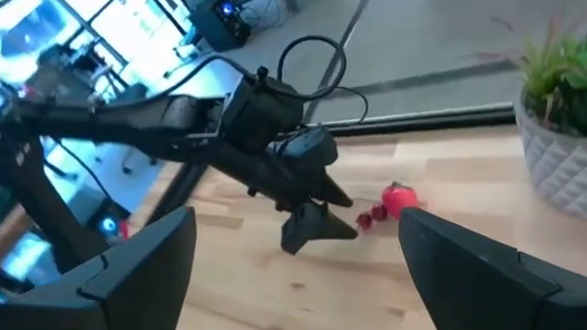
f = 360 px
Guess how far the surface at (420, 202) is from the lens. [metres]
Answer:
0.499
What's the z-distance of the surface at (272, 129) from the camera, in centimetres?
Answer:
38.9
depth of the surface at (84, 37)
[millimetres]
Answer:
4345
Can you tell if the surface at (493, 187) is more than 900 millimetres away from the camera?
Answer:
no
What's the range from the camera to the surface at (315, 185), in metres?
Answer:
0.472
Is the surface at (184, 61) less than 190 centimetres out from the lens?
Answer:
no
